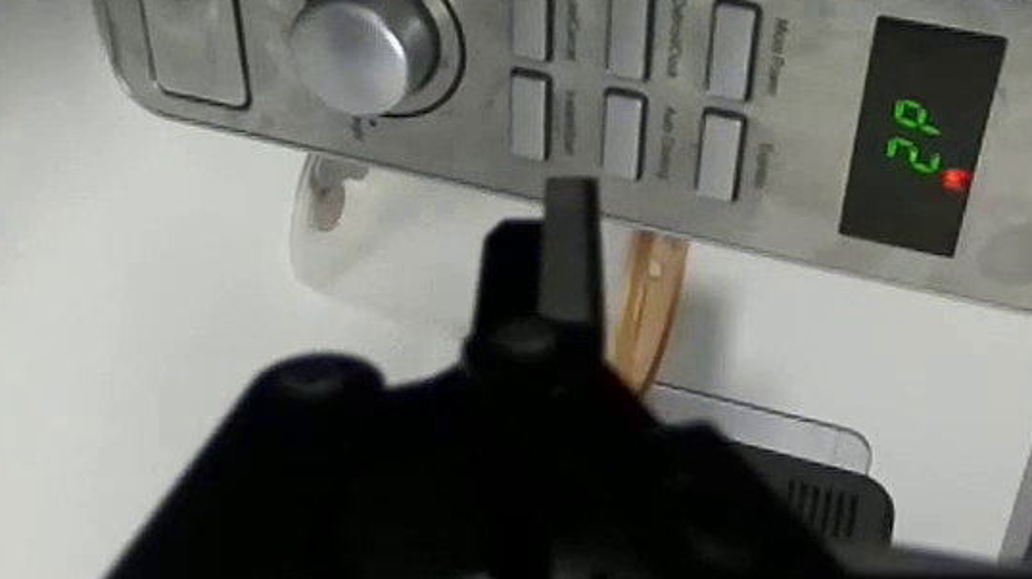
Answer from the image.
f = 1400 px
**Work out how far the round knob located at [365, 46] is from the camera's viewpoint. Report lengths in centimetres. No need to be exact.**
Around 31 cm.

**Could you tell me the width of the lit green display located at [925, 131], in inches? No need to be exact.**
Around 1 in.

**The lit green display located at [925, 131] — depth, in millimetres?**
Around 276 mm.

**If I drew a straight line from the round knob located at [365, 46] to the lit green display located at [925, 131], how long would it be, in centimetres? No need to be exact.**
Around 12 cm.

